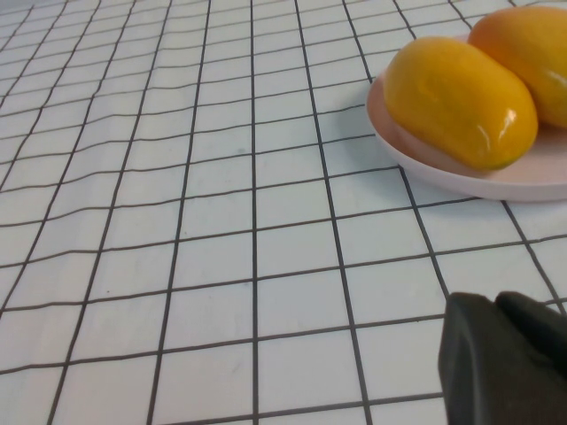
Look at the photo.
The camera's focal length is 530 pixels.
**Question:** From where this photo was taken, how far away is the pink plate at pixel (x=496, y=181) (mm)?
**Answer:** 286 mm.

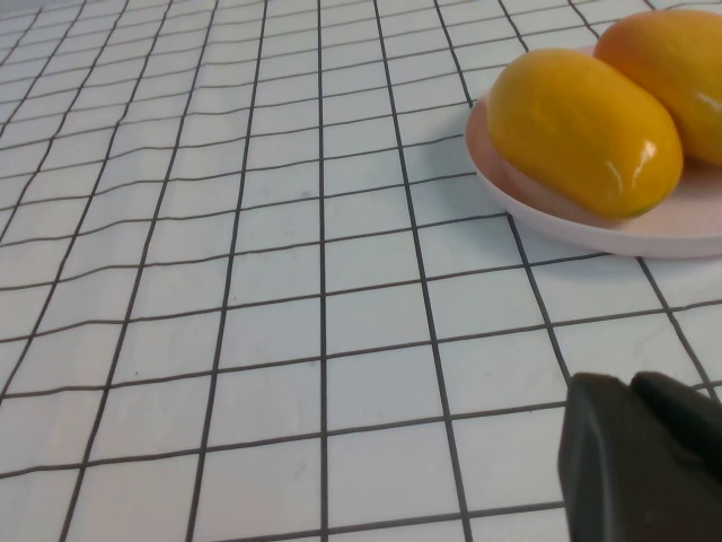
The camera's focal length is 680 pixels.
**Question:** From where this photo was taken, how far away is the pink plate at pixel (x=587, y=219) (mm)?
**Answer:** 312 mm.

